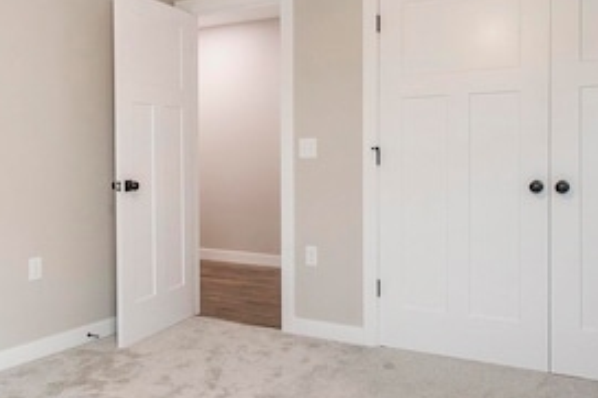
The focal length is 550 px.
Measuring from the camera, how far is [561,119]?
8.39 ft

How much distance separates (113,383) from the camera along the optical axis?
271 centimetres

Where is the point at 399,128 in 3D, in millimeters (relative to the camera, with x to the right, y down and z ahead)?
(559, -405, 2972)

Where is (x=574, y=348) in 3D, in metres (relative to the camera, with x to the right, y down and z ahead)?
(1.32, 0.69, 2.68)

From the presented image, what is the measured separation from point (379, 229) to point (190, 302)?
1.40 m

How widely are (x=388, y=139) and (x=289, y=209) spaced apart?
761 millimetres

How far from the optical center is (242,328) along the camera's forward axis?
3.48 metres

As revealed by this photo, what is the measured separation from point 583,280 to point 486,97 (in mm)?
978

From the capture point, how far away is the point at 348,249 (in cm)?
320

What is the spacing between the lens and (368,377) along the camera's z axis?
9.05ft

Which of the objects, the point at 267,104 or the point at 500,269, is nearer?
the point at 500,269

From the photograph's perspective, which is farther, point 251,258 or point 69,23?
point 251,258

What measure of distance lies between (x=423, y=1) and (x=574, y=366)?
6.43ft

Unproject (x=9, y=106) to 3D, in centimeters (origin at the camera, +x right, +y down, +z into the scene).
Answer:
(-147, -49, 279)

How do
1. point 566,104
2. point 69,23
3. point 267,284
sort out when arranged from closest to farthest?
point 566,104 → point 69,23 → point 267,284

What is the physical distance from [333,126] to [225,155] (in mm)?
2443

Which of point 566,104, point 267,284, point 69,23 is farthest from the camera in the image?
point 267,284

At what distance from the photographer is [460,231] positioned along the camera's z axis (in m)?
2.89

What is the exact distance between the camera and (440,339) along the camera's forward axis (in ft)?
9.88

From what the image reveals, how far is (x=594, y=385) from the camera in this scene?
2593 millimetres

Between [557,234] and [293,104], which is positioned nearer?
[557,234]

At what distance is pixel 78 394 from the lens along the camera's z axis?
8.51 ft

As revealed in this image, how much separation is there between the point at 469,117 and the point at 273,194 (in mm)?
2663
